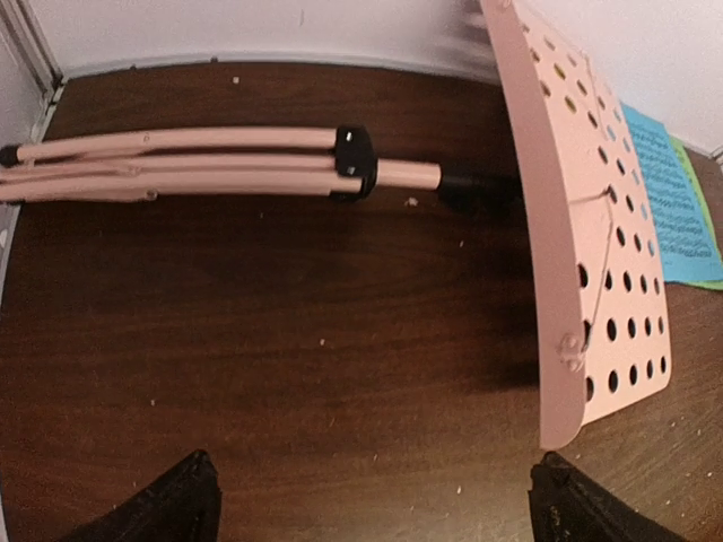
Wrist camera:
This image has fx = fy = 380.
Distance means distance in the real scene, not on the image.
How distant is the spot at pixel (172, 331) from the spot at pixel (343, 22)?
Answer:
roughly 346 millimeters
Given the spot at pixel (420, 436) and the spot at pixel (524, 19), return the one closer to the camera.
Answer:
the spot at pixel (420, 436)
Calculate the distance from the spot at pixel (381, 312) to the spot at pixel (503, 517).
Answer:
roughly 195 millimeters
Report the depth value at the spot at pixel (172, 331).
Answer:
roughly 245 millimeters
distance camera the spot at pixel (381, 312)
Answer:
roughly 284 millimeters
